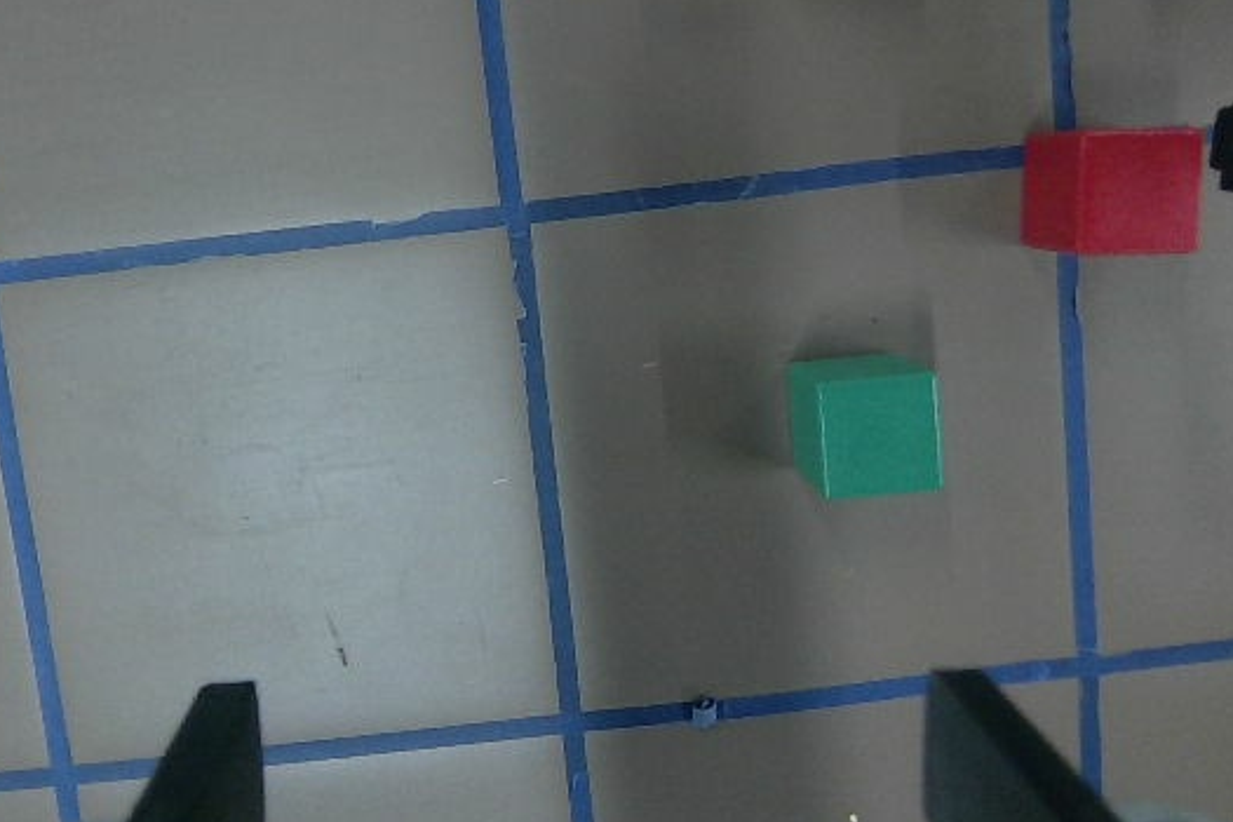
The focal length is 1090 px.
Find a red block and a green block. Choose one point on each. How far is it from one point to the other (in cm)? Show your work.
Red block: at (1107, 189), depth ≈ 42.6 cm
Green block: at (865, 421), depth ≈ 44.0 cm
Difference across the image ≈ 13.0 cm
Depth difference = 44.0 - 42.6 = 1.4 cm
Straight-line distance = √(difference across the image² + depth difference²) = √(13.0² + 1.4²) = 13.1 cm
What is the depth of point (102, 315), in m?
0.485
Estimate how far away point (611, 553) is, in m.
0.498
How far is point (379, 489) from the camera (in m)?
0.495
